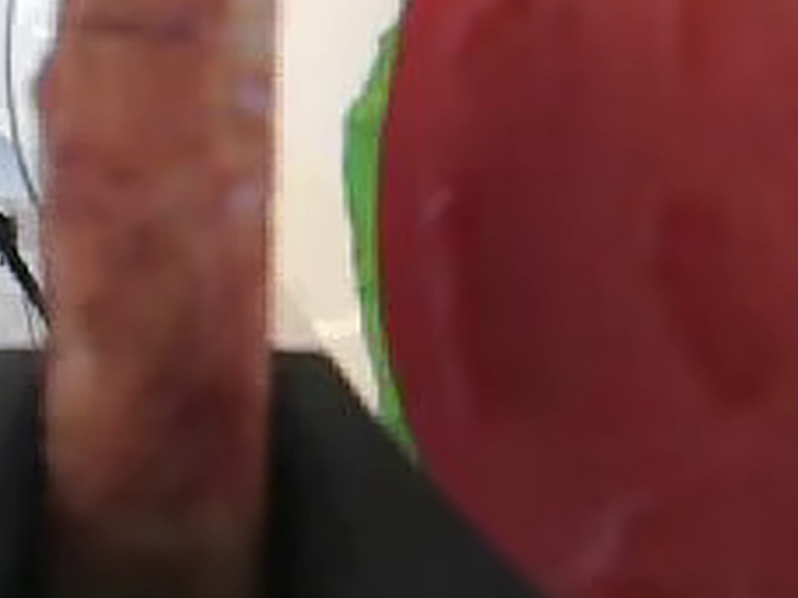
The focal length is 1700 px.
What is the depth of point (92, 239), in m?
0.093
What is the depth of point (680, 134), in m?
0.133
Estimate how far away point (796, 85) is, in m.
0.123
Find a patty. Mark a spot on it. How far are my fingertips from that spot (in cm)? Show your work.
Where the fingertips would meet: at (147, 459), depth ≈ 12.2 cm
Patty: at (152, 131), depth ≈ 9.2 cm
Forward = object depth - fingertip depth = 9.2 - 12.2 = -3.0 cm
Right of the fingertips ≈ 0.0 cm
Down from the fingertips ≈ -2.4 cm
Distance = √(forward² + right² + down²) = √((-3.0)² + 0.0² + (-2.4)²) = 3.8 cm
